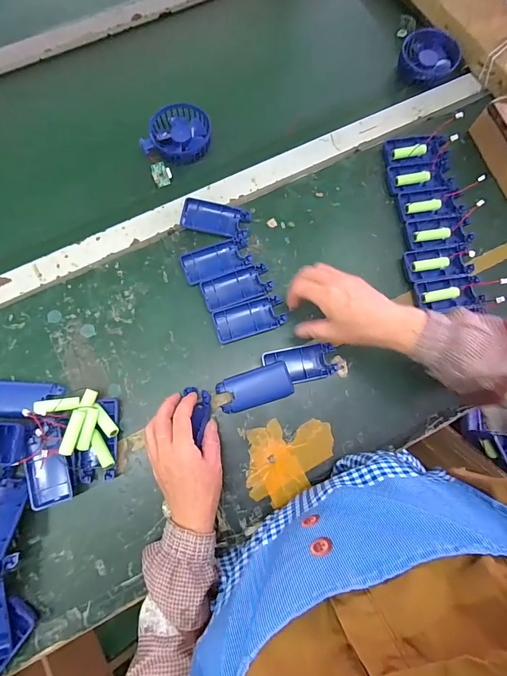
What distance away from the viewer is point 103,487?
42.8 centimetres

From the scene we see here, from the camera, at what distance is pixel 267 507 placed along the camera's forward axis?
0.436m

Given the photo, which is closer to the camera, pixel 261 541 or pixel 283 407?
pixel 261 541

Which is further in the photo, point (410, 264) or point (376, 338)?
point (410, 264)

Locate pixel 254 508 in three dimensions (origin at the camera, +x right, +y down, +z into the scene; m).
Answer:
(0.001, 0.205, 0.436)

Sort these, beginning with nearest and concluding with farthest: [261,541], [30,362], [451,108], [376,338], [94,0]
[261,541]
[376,338]
[30,362]
[451,108]
[94,0]

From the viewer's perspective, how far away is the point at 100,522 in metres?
0.423

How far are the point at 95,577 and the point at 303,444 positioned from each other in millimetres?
286

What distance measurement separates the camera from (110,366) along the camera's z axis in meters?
0.456

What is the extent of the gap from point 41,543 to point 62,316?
0.903ft

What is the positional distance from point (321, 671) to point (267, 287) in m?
0.376

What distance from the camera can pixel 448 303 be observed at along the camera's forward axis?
49.6cm

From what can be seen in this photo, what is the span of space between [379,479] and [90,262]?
0.436 meters

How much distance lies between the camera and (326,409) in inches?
18.29

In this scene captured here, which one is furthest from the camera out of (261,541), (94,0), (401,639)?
(94,0)

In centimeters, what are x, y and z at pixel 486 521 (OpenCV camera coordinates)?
(15.5, 12.3, 24.7)

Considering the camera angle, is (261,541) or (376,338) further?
(376,338)

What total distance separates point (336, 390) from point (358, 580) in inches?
9.96

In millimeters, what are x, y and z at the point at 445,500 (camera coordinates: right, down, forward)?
(145, 123, 278)

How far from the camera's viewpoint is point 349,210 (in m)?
0.521

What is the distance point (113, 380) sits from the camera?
453mm

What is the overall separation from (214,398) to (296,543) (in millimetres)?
216

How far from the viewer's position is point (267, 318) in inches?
18.96
